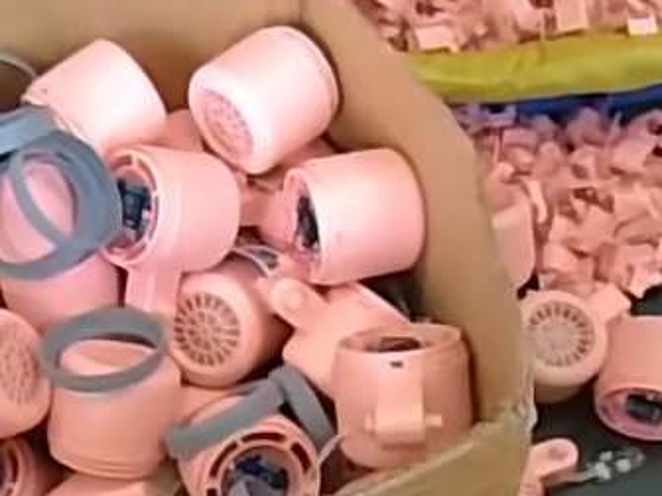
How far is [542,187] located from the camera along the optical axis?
754 millimetres

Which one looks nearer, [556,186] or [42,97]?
[42,97]

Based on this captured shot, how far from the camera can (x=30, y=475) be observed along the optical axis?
540 millimetres

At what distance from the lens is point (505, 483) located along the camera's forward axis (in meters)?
0.42

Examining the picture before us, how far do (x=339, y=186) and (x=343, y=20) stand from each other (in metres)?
0.08

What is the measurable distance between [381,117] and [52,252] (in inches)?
6.58

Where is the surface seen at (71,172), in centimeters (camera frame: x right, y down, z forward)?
(-12.2, -3.6, 53.0)

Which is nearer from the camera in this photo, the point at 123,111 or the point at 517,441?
the point at 517,441

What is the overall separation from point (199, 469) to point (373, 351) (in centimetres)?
9.3

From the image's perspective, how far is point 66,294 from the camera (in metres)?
0.55

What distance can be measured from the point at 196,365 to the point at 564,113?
0.37 m

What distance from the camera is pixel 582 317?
2.175 ft

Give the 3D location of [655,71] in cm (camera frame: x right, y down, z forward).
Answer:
(20.2, -11.0, 73.9)

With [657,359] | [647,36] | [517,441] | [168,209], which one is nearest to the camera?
[517,441]

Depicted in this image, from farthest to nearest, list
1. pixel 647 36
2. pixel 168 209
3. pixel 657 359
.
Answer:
pixel 647 36, pixel 657 359, pixel 168 209

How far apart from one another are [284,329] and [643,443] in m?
0.25

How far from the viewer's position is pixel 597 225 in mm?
744

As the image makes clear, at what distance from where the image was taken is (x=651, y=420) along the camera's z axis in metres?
0.66

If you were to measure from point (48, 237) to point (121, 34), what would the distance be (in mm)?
114

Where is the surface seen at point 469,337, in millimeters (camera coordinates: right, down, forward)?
(58, 38, 484)

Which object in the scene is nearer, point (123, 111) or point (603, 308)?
point (123, 111)

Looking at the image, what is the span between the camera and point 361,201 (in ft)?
1.67

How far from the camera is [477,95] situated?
2.433ft
